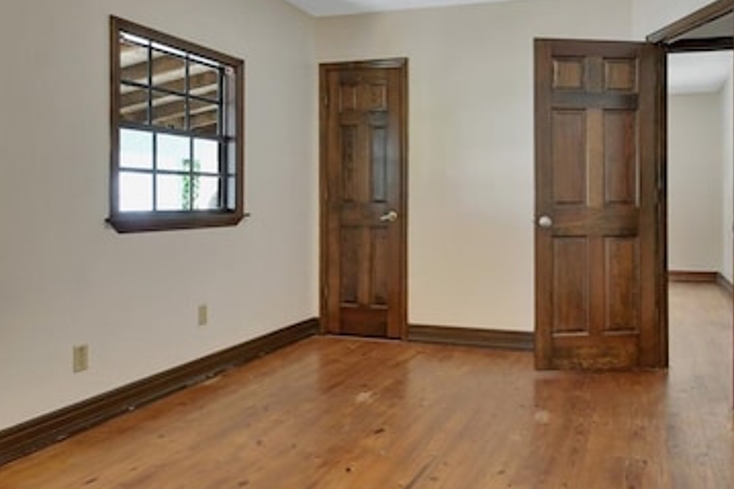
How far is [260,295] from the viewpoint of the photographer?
440 cm

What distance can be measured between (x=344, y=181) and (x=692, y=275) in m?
5.26

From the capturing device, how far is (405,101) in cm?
461

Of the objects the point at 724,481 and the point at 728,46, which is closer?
the point at 724,481

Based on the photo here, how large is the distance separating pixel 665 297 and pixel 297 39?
3.20m

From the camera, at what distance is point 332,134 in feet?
16.0

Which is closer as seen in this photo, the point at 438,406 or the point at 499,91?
the point at 438,406

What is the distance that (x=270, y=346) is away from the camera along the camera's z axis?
4.46 meters

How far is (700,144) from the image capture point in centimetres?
753

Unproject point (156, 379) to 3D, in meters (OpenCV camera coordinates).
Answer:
(-1.09, 0.73, 3.54)

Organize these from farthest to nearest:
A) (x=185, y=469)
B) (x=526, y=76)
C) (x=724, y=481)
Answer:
(x=526, y=76) > (x=185, y=469) > (x=724, y=481)

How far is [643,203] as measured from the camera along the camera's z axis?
11.9 feet

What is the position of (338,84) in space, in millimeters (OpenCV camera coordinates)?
(-186, -1224, 4867)

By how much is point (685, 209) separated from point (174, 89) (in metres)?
6.57

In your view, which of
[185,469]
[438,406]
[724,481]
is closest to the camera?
[724,481]

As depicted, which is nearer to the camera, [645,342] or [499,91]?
[645,342]

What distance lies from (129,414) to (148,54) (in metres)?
1.88

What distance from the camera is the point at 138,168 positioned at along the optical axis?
137 inches

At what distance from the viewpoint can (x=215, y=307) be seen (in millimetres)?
4002

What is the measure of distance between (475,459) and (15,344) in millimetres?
1959

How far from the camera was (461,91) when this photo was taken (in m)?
4.43

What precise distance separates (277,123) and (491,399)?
2.49 m

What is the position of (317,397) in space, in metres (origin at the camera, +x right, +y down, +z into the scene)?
(-0.24, 0.83, 3.40)
